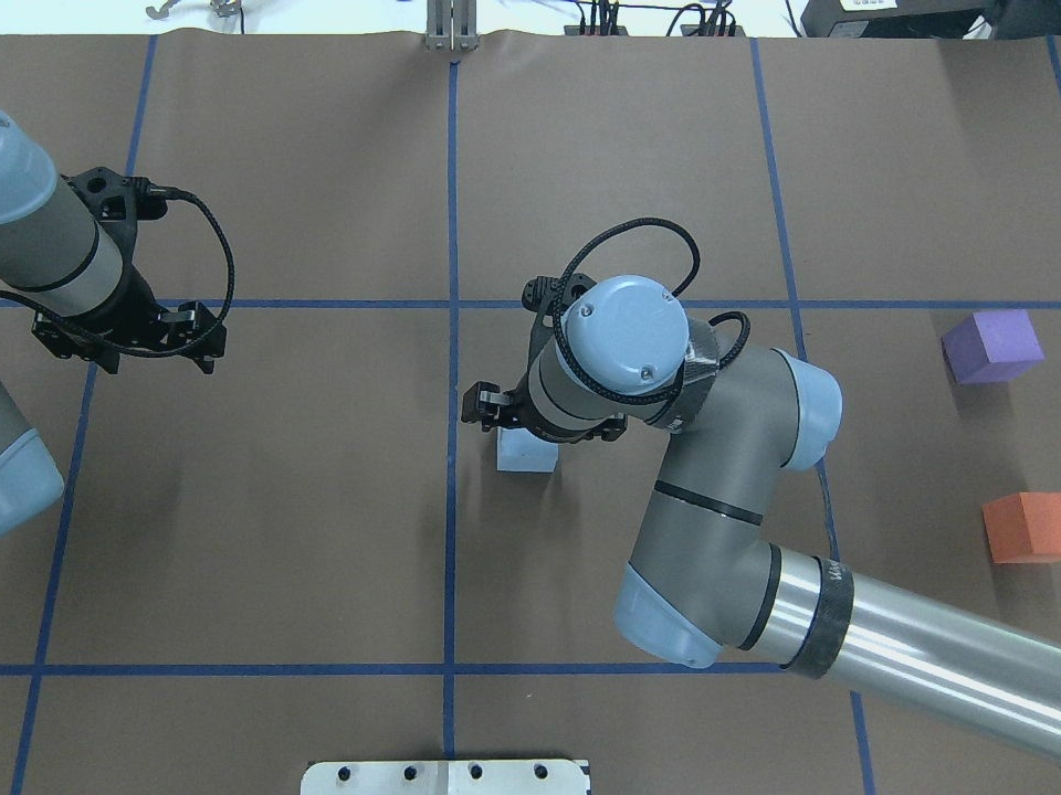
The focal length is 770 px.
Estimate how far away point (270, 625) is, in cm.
76.9
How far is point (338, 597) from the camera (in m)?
0.782
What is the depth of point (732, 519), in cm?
50.7
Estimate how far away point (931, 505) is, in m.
0.823
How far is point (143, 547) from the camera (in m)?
0.795
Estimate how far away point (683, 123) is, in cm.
99.1
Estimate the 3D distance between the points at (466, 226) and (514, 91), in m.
0.220
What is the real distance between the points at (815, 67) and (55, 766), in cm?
119.3
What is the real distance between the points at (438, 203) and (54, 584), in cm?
59.6
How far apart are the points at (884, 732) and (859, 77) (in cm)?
80.6
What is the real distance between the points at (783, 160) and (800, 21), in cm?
36.4
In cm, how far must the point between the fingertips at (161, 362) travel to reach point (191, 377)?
12.0
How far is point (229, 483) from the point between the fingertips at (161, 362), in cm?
15.3
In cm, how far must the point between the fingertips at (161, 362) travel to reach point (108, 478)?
17.0
